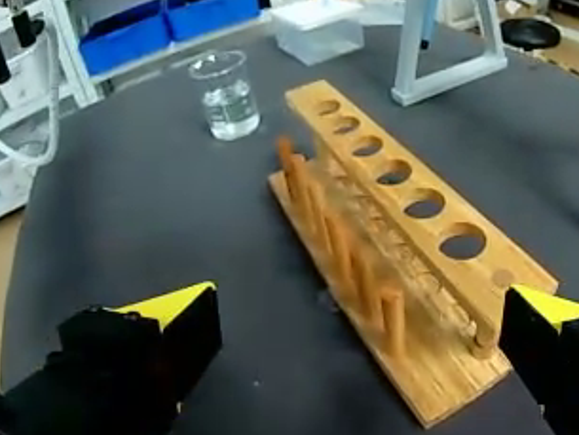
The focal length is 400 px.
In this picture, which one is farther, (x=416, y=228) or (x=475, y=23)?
(x=475, y=23)

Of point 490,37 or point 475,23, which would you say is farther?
point 475,23

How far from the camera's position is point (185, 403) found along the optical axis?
0.230m

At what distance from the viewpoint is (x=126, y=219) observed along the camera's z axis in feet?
1.255

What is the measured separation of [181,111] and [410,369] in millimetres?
457

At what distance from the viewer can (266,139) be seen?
1.398 ft

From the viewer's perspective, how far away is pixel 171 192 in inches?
15.55

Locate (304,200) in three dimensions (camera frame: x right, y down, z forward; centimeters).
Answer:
(1.0, -1.2, 27.7)

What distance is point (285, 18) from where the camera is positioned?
54.2 cm

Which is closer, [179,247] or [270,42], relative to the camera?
[179,247]

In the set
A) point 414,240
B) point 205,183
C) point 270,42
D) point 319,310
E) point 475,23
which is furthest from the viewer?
point 475,23

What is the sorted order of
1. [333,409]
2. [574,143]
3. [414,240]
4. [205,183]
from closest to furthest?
[414,240] < [333,409] < [574,143] < [205,183]

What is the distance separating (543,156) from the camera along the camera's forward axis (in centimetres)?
29.9

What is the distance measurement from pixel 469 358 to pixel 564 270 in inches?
3.85

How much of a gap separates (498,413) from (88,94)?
193.3 centimetres

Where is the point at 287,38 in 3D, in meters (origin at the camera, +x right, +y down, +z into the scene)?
(-0.009, -0.271, 0.572)

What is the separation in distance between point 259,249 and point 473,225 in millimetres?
181

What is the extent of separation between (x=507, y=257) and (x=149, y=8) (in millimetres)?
2258

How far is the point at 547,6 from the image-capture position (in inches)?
88.96

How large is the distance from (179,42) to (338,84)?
138.3 cm

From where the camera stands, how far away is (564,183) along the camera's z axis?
0.271 meters

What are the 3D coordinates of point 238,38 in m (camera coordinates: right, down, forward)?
(-0.321, -0.998, 2.119)

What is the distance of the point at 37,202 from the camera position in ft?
1.481
